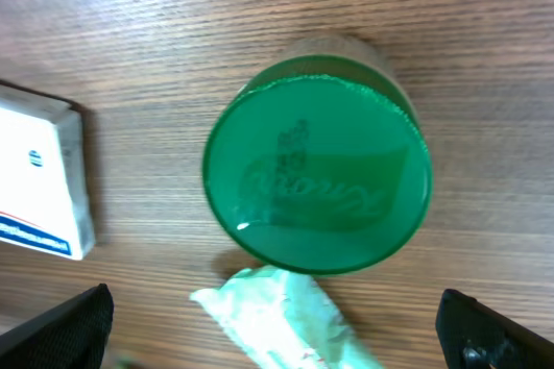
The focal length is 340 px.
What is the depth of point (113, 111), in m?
0.190
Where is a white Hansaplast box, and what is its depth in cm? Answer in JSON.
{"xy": [11, 128], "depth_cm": 18.4}
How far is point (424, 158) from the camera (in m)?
0.086
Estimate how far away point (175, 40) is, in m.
0.164
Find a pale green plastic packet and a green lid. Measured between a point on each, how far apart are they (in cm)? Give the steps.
Pale green plastic packet: pixel (279, 316), depth ~ 19.6 cm
Green lid: pixel (317, 174), depth ~ 9.3 cm
Gap in the image plane ~ 8.1 cm
Depth gap = 19.6 - 9.3 = 10.3 cm
Straight-line distance = sqrt(gap in the image plane**2 + depth gap**2) = sqrt(8.1**2 + 10.3**2) = 13.1 cm
